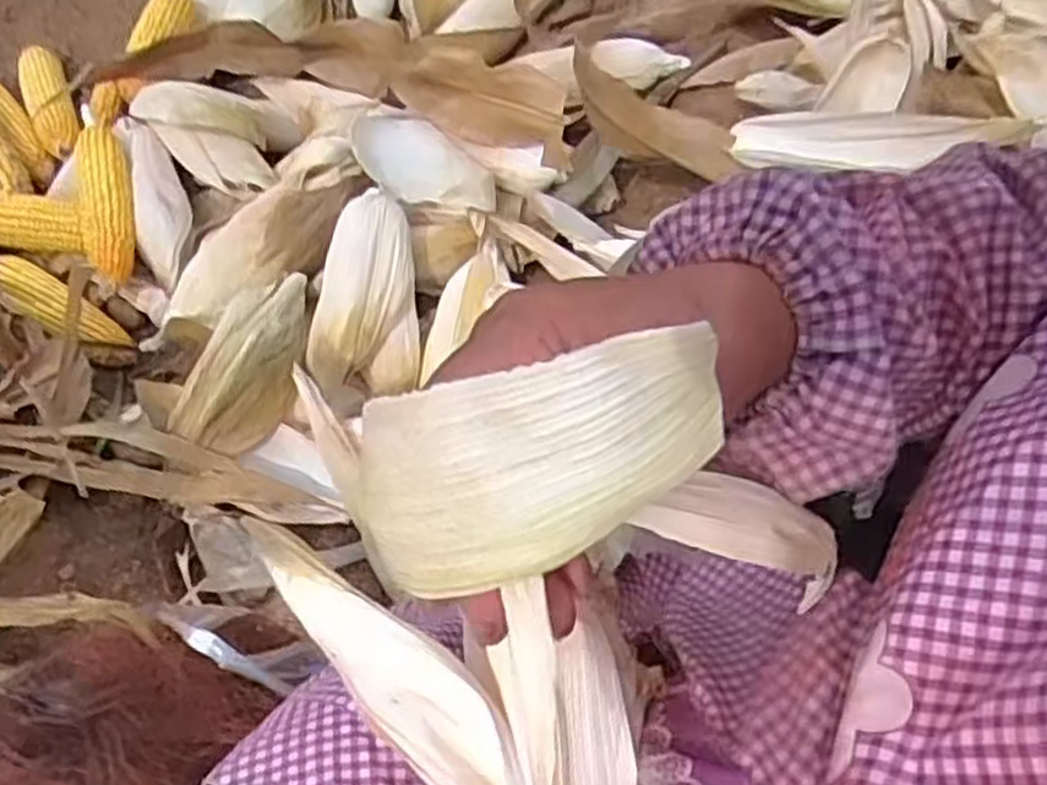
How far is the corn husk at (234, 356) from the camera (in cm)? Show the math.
Opposite edges: (293, 273), (211, 450)
True span ≈ 18.9 cm
Apparent span = sqrt((293 - 211)^2 + (450 - 273)^2) = 195 px
Focal length ≈ 900 px
Depth = focal length * true span / apparent span = 900 * 18.9 / 195 = 87.2 cm
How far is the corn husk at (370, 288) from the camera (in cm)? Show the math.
Opposite edges: (355, 198), (355, 412)
True span ≈ 21.7 cm
Apparent span = 412 - 198 = 214 px
Depth = focal length * true span / apparent span = 900 * 21.7 / 214 = 91.3 cm
